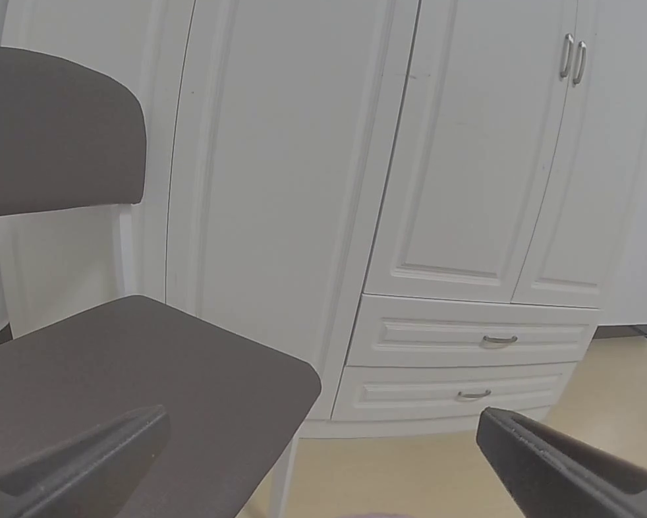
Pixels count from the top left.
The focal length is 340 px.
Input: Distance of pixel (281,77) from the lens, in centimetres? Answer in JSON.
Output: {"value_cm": 54.6}
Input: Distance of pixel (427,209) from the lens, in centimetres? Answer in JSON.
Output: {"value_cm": 67.3}
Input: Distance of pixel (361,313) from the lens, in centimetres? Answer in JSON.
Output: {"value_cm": 72.7}
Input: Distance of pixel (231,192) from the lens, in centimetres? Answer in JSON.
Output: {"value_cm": 60.2}
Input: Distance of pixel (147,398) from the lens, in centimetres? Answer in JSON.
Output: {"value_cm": 33.6}
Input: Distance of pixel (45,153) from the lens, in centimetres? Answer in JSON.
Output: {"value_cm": 34.9}
